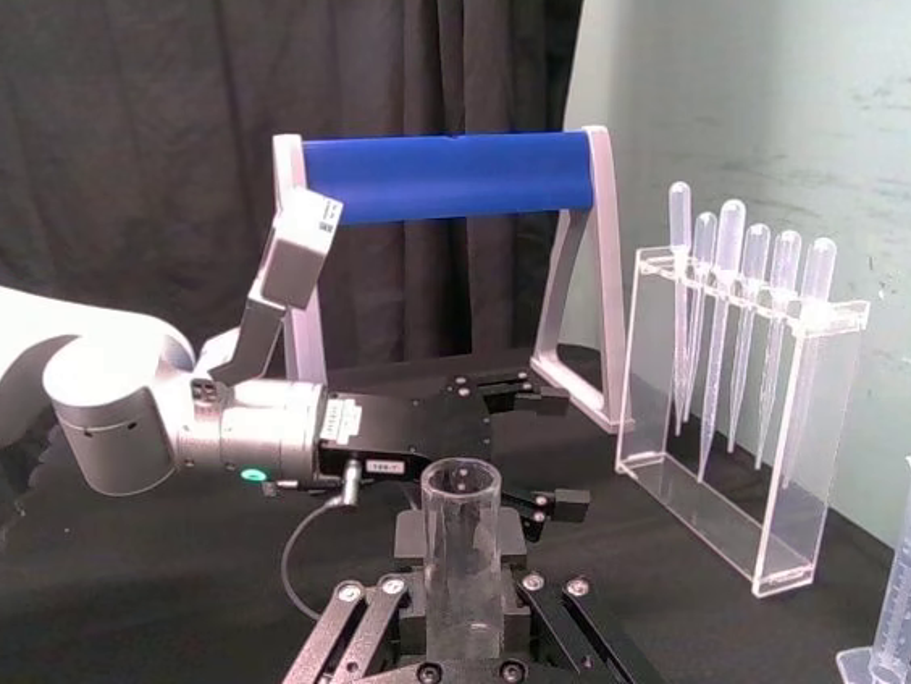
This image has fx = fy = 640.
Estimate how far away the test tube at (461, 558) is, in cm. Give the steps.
Actual size ≈ 1.7 cm
Opposite edges: (425, 559), (499, 557)
Apparent size = √((499 - 425)² + (559 - 557)²) = 74 px
Depth = focal length · actual size / apparent size = 640 · 1.7 / 74 = 14.7 cm
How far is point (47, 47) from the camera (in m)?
1.095
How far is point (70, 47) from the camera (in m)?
1.095
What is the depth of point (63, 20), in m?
1.081
